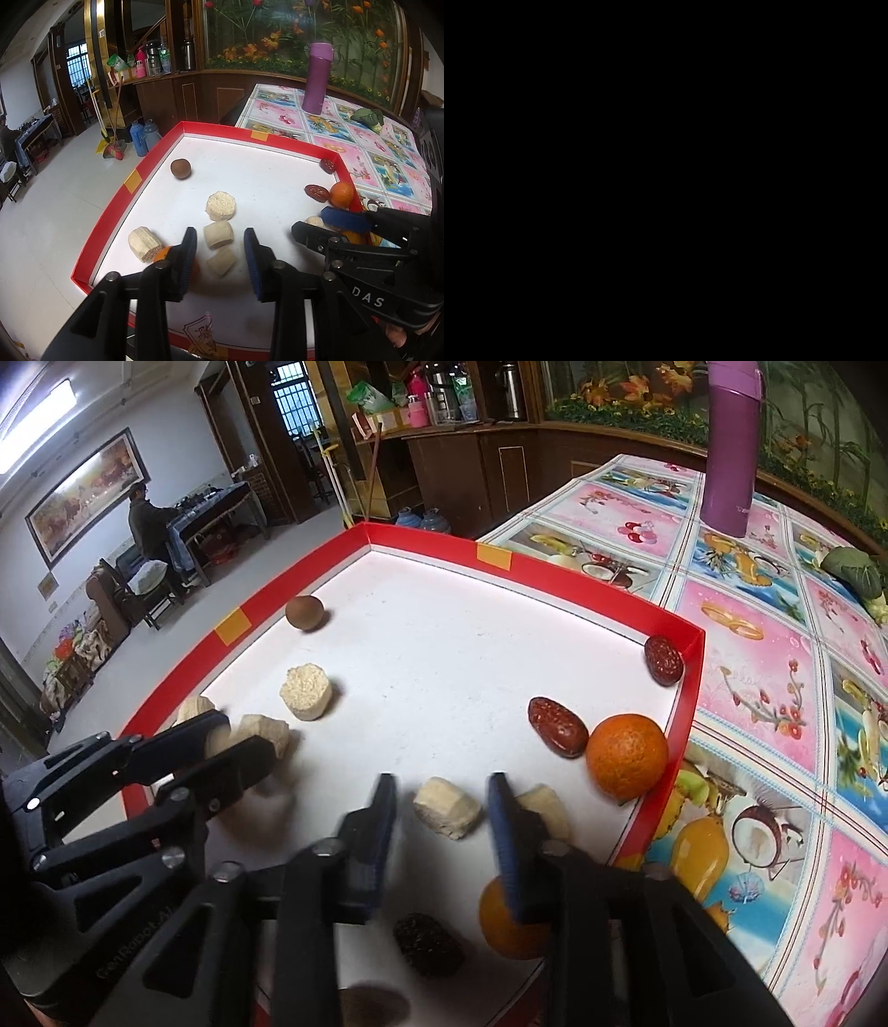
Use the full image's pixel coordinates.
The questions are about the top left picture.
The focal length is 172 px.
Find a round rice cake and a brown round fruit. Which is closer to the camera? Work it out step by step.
Round rice cake: at (220, 206), depth ≈ 15.8 cm
Brown round fruit: at (181, 168), depth ≈ 19.1 cm
Comparison: 15.8 < 19.1
Closer: round rice cake
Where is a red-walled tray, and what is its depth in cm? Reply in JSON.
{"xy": [156, 162], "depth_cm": 21.1}
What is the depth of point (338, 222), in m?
0.134
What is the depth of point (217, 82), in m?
1.201
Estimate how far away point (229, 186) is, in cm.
19.8
